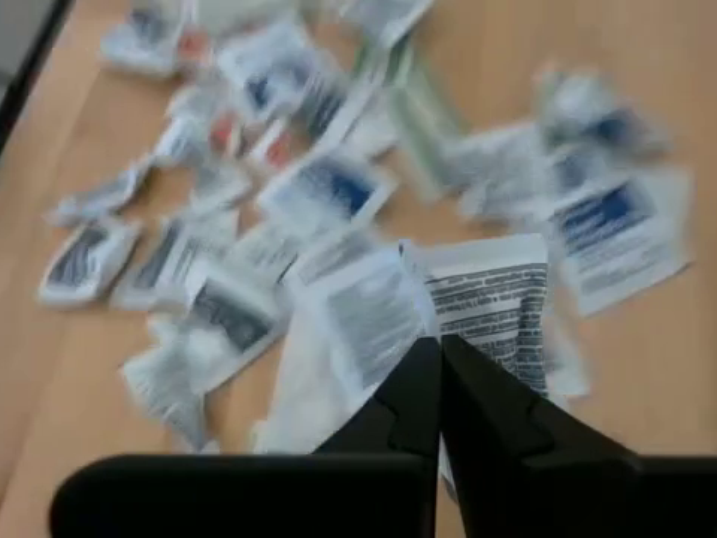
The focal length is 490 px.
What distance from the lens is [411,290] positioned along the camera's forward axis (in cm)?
19.5

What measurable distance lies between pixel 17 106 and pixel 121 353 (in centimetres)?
19.3

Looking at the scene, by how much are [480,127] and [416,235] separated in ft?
0.210

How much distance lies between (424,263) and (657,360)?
0.316 ft

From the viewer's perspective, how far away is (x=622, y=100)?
219mm

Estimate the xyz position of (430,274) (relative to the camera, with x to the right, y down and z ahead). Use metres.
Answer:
(0.030, 0.002, 0.196)

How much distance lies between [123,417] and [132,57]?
206 millimetres

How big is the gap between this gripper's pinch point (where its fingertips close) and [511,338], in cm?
8.5

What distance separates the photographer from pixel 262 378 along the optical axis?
0.209 metres

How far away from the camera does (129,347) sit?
23.0cm

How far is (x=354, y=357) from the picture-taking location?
19.4 cm

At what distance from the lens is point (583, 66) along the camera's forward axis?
231 millimetres

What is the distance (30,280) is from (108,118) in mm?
101

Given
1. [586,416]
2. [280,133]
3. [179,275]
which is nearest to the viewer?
[586,416]

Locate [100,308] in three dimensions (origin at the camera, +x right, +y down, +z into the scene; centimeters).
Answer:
(-12.4, 1.9, 24.2)

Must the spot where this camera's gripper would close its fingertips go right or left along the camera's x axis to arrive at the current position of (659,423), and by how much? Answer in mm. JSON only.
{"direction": "right", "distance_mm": 91}

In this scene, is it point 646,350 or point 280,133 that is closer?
point 646,350

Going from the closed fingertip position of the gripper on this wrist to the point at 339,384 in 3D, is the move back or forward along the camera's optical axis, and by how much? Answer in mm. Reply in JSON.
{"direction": "forward", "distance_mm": 84}

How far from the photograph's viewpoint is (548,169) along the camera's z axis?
0.207 metres

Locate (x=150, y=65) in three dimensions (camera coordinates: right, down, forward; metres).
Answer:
(-0.120, -0.118, 0.288)

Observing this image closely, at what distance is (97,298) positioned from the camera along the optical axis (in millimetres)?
243

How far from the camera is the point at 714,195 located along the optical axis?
0.634ft

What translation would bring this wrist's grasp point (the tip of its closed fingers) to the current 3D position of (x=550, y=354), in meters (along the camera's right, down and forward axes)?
(0.056, 0.014, 0.074)

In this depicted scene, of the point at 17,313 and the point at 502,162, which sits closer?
the point at 502,162

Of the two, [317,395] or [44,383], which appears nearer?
[317,395]

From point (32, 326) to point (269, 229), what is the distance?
13.0cm

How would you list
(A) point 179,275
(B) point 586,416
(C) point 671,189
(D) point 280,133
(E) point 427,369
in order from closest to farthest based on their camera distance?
(E) point 427,369
(B) point 586,416
(C) point 671,189
(A) point 179,275
(D) point 280,133
